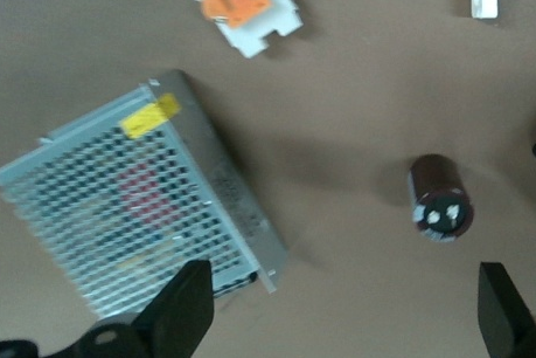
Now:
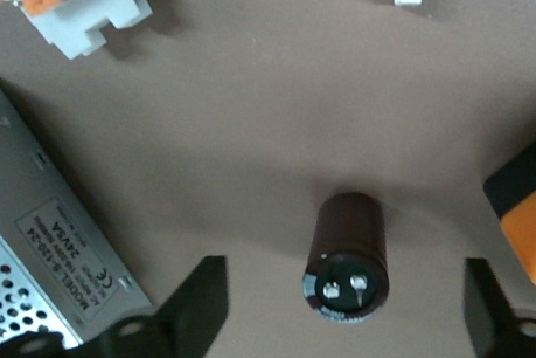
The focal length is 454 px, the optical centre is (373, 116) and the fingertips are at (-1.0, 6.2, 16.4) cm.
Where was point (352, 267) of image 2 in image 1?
[448, 200]
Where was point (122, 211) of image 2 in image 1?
[264, 170]
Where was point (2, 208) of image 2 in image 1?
[201, 163]
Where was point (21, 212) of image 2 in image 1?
[209, 167]
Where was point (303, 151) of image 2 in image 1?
[400, 124]
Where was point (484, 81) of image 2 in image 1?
[534, 71]
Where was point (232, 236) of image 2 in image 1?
[344, 189]
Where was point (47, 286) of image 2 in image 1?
[230, 217]
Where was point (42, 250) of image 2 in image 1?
[222, 194]
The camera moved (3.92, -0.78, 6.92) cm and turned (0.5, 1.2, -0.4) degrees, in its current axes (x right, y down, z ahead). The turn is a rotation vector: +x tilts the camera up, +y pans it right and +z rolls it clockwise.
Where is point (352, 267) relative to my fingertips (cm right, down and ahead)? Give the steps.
Same point in image 1: (448, 200)
Lens distortion: small
With the camera's turn undone = (448, 200) rotated by (-0.5, -1.2, 0.4) degrees = (438, 204)
Disparity in x = 438 - 352 = 86 px
Pixels from centre = 438 - 373 = 65 px
Depth = (focal length * move right - pixels from centre * move ahead) / disparity = (454 * 3.92 - 65 * 6.92) / 86 = (1779.68 - 449.8) / 86 = 1329.88 / 86 = 15.5 cm
Right of the camera = (x - centre x) * depth / focal length = (352 - 373) * 15.5 / 454 = -0.7 cm
Down from the camera = (y - centre y) * depth / focal length = (267 - 116) * 15.5 / 454 = 5.2 cm
From the fingertips = (right, down, depth) - fingertips = (-0.7, 5.2, 15.5) - (-1.0, 6.2, 16.4) = (0.3, -1.0, -0.9) cm
Would closing now pinch that exact spot? maybe
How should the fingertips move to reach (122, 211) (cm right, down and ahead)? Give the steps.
Same point in image 1: (264, 170)
Lens distortion: small
With the camera's turn undone = (264, 170) rotated by (-0.5, -1.2, 0.4) degrees = (253, 174)
Disparity in x = 253 - 122 = 131 px
Pixels from centre = 253 - 373 = -120 px
Depth = (focal length * move right - pixels from centre * move ahead) / disparity = (454 * 3.92 - (-120) * 6.92) / 131 = (1779.68 - (-830.4)) / 131 = 2610.08 / 131 = 19.9 cm
Right of the camera ≈ -11.2 cm
Down from the camera ≈ 4.2 cm
From the fingertips = (right, down, depth) - fingertips = (-11.2, 4.2, 19.9) - (-1.0, 6.2, 16.4) = (-10.2, -2.0, 3.5) cm
Would closing now pinch that exact spot? no
